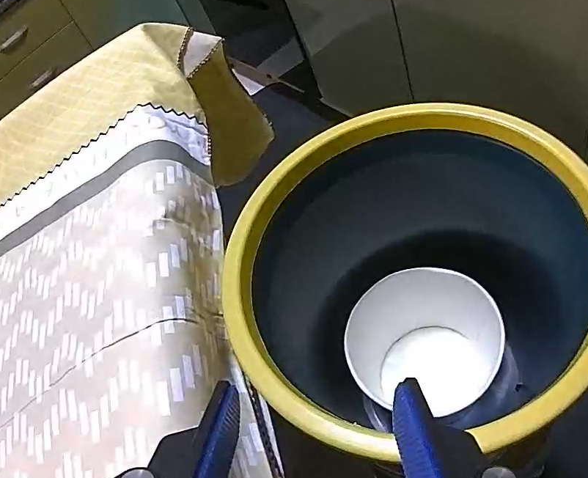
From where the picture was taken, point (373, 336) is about 14.8 in away.
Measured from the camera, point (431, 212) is 13.6 in away.
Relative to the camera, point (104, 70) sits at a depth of 15.4 in.
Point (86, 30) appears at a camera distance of 60.9 in.
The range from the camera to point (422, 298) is 15.0 in.
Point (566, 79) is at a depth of 21.4 in.
